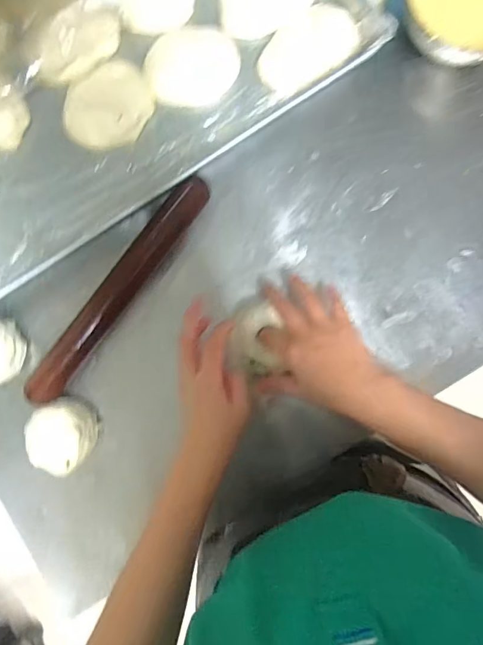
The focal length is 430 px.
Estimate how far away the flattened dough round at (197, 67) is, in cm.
53.2
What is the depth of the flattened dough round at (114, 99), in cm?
51.8
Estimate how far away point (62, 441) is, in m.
0.457
